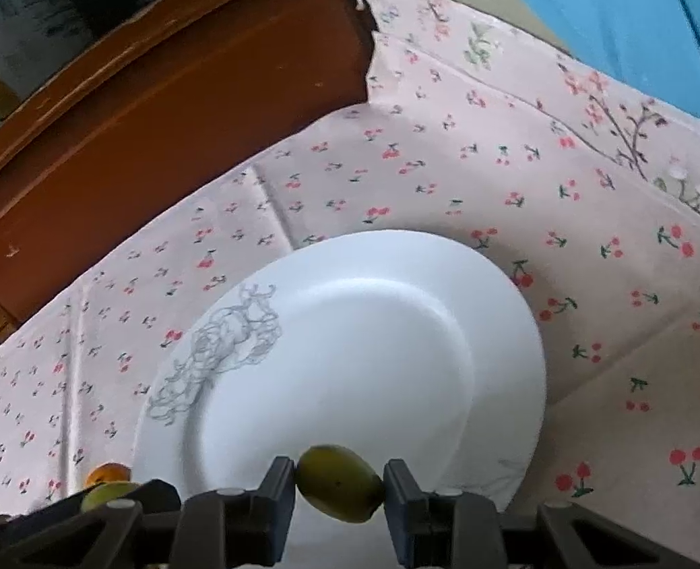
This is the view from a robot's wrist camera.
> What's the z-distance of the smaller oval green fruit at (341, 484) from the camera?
13.1 centimeters
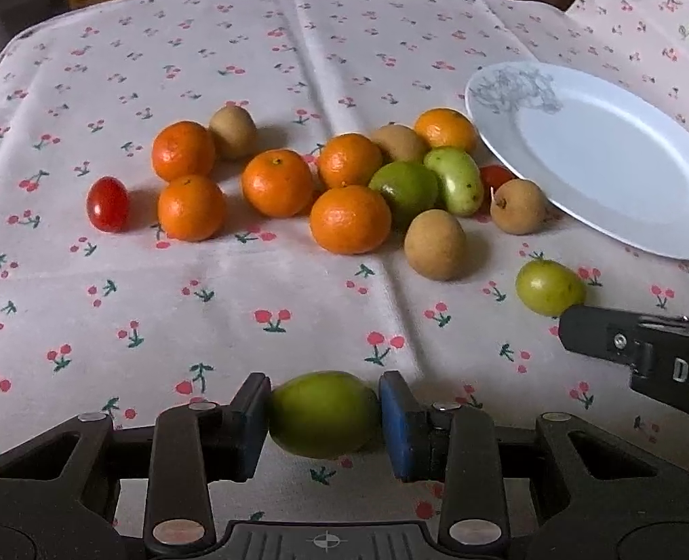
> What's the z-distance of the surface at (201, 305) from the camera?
19.8 centimeters
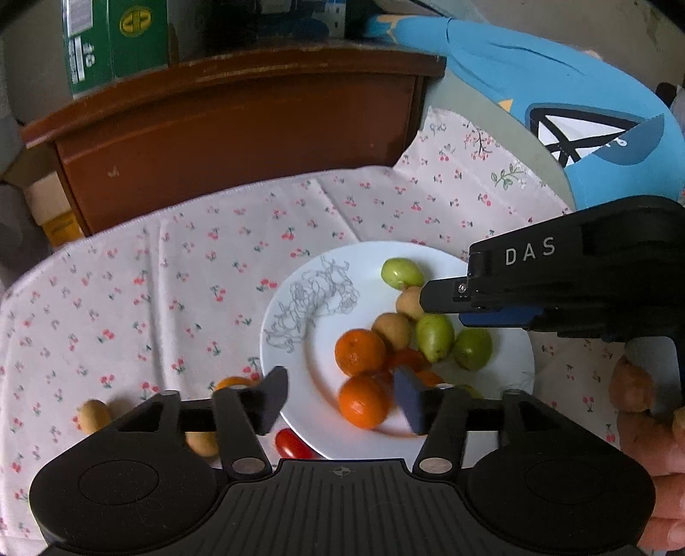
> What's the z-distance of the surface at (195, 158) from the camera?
30.4 centimeters
